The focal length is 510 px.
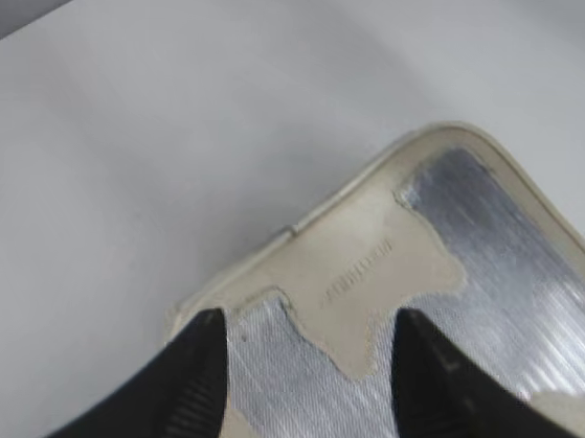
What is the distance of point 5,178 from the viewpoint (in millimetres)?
377

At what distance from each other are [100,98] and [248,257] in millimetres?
259

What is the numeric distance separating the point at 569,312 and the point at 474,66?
28.4 centimetres

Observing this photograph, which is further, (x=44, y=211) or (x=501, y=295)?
(x=44, y=211)

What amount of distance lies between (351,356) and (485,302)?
6.2 cm

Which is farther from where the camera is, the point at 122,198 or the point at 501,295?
the point at 122,198

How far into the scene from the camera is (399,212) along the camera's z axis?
230mm

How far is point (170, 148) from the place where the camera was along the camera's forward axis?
393mm

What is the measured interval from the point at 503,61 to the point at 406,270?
0.30 meters

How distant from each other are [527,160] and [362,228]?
24.6 centimetres

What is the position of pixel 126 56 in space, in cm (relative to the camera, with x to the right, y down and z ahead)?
(-13.6, -13.3, 42.3)

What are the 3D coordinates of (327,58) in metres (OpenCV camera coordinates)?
(0.029, -0.137, 0.436)

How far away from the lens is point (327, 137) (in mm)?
406

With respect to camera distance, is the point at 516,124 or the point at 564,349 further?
the point at 516,124

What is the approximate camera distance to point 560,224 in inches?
8.97

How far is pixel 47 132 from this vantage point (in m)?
0.39

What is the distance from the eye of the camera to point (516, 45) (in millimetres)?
453

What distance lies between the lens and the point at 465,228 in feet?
0.75

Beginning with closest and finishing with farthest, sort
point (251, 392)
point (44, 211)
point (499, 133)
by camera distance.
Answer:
point (251, 392) < point (44, 211) < point (499, 133)

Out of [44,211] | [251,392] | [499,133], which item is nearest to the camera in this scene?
[251,392]

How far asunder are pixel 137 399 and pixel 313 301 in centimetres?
13.9

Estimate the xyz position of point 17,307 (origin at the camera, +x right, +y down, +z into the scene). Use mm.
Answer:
(-180, 58, 343)

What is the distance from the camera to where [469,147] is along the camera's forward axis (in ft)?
0.79
